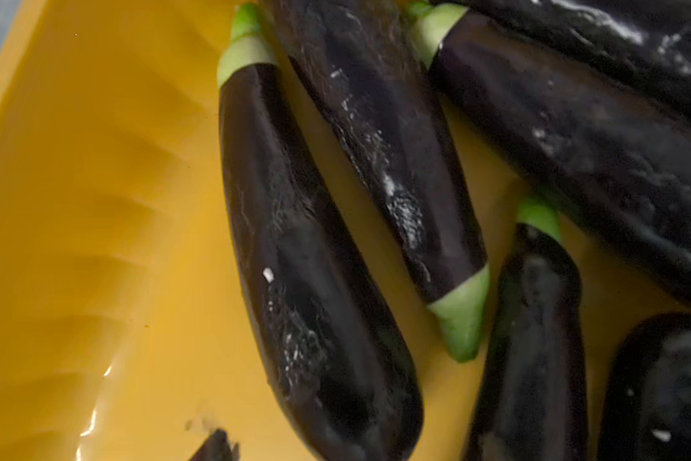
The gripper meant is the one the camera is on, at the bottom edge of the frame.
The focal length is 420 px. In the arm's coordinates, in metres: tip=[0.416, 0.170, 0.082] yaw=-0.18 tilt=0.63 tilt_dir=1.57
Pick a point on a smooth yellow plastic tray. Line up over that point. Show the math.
Smooth yellow plastic tray: pixel (33, 289)
Where the gripper would land: (368, 437)
Error right in the picture ~ -0.106 m
Error up in the picture ~ 0.033 m
Picture right, in the arm's axes = (cos(yaw), sin(yaw)) = (cos(-0.18), sin(-0.18)) = (0.984, -0.179)
Picture up, in the arm's axes = (-sin(yaw), cos(yaw)) = (0.179, 0.984)
Move = error right * picture right + error up * picture up = -0.106 * (0.984, -0.179) + 0.033 * (0.179, 0.984) = (-0.098, 0.051) m
New position = tip + move = (0.416, 0.170) + (-0.098, 0.051) = (0.318, 0.221) m
Distance to move = sqrt((-0.098)**2 + 0.051**2) = 0.110 m
Lined up before the move (within 0.02 m)? 0.110 >= 0.02, so no
